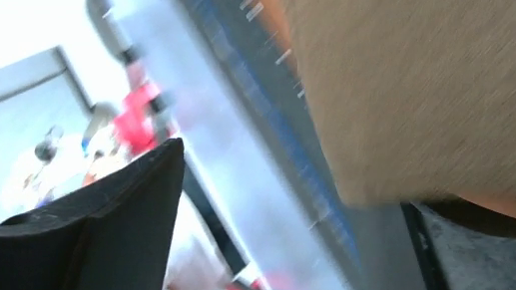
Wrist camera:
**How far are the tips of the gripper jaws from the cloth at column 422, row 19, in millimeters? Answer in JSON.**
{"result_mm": 71}

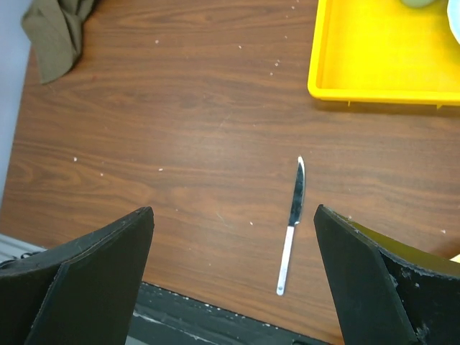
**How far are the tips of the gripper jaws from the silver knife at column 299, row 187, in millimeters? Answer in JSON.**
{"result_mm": 349}

